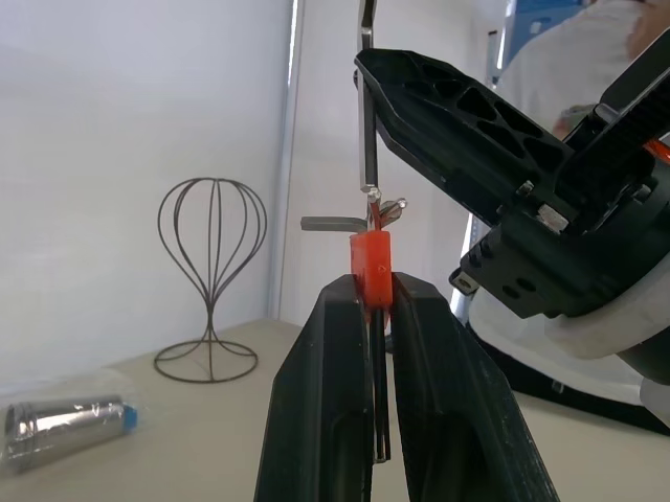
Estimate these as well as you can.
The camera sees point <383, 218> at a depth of 10.0 cm.
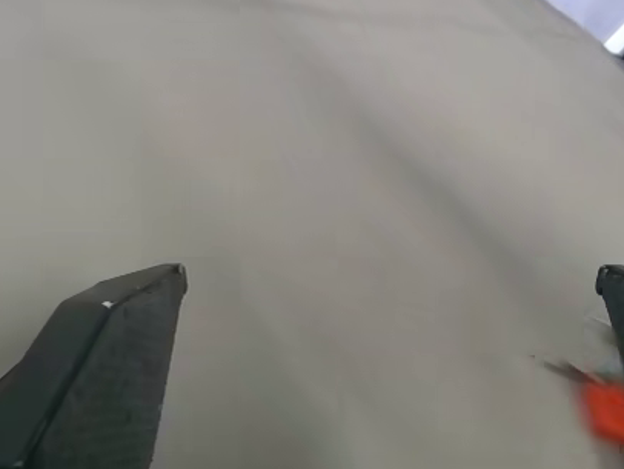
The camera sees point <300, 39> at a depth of 23.5 cm.
